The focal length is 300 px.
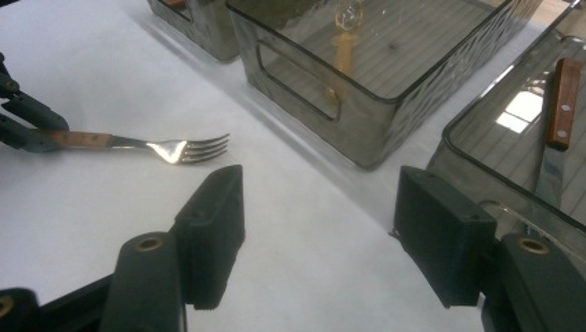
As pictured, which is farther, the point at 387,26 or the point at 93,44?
the point at 93,44

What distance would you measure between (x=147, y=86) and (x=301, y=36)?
16.1cm

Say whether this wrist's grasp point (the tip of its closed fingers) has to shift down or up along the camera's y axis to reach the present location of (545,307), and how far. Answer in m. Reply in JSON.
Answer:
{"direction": "down", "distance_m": 0.017}

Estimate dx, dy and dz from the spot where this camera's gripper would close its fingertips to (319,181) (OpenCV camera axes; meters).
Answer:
(0.012, 0.005, 0.113)

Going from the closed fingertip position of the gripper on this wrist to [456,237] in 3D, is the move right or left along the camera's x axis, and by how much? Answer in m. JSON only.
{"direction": "right", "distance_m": 0.029}

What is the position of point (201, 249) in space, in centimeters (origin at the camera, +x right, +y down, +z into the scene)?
(-2.1, 1.9, 6.8)

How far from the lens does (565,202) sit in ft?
0.665

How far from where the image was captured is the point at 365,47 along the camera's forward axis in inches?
11.69

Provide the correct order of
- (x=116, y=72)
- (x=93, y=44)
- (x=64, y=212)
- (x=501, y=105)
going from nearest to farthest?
(x=64, y=212), (x=501, y=105), (x=116, y=72), (x=93, y=44)

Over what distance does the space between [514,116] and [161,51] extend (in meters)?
0.340

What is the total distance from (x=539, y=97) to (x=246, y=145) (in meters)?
0.249

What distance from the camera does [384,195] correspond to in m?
0.216

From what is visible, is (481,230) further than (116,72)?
No

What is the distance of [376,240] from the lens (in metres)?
0.200

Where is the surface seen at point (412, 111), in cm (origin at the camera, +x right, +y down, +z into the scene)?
(7.8, -3.6, 19.5)

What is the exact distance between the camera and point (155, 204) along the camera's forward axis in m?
0.224

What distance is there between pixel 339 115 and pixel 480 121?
0.417 feet

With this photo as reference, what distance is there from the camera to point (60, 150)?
256 millimetres

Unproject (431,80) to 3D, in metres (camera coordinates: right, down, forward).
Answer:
(0.084, -0.052, 0.181)

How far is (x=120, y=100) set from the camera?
11.18 inches

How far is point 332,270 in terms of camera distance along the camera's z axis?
191mm

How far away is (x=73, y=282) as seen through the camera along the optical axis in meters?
0.196

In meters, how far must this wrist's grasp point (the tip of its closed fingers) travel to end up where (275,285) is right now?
0.105

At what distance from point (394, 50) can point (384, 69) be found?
3.0cm

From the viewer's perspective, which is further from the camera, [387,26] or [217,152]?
[387,26]

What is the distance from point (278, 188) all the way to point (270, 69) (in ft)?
0.419

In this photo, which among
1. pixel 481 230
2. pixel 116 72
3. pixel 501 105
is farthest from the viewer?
pixel 116 72
